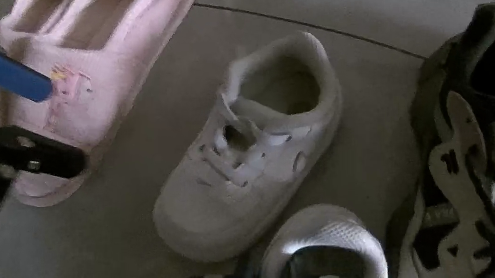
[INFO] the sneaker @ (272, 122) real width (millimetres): 70
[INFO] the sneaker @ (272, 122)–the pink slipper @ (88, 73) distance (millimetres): 139
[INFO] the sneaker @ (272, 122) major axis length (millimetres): 164
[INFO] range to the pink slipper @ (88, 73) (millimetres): 218
